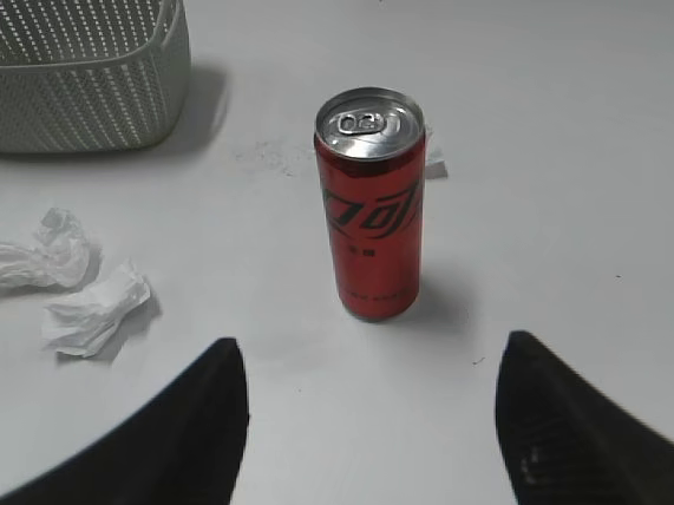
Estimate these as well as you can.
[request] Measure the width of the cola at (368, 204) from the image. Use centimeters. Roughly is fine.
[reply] Looks like 5 cm.
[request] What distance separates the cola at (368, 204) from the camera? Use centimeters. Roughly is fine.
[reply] It's roughly 29 cm from the lens.
